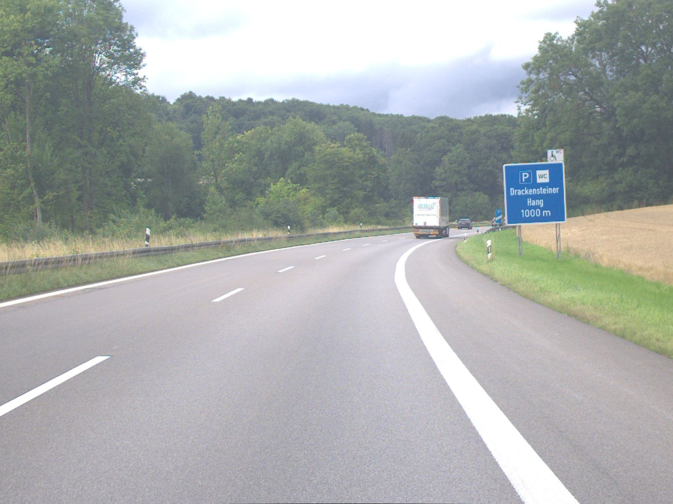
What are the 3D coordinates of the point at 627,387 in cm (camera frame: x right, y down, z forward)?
(280, 129, 1387)

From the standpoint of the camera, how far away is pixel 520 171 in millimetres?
71234

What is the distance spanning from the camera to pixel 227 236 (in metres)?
71.3

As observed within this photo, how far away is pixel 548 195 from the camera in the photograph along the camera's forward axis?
71257 millimetres

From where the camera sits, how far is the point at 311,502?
8.01 metres

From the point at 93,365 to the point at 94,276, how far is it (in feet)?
70.6

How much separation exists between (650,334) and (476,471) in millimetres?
11062

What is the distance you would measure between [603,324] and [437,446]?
1263 centimetres

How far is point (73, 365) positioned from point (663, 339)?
7.81 meters

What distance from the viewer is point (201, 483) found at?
8607mm

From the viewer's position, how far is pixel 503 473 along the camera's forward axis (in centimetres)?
908

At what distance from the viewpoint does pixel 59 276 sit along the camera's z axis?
33459 mm

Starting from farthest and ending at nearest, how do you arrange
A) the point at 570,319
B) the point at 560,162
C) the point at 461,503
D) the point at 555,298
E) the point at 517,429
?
the point at 560,162 > the point at 555,298 > the point at 570,319 > the point at 517,429 > the point at 461,503

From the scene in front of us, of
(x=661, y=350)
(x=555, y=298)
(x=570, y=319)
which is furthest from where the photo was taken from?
(x=555, y=298)

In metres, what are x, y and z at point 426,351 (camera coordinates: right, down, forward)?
(1.11, 1.22, 17.75)

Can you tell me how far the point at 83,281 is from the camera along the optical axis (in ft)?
115

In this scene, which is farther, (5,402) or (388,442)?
(5,402)

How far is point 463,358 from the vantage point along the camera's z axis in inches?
661

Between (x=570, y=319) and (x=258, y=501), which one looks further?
(x=570, y=319)

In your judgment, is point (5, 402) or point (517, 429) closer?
point (517, 429)

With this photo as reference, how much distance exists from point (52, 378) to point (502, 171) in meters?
58.3

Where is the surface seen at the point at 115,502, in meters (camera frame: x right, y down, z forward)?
(-1.23, 1.39, 8.03)

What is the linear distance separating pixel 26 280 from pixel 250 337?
40.1 feet
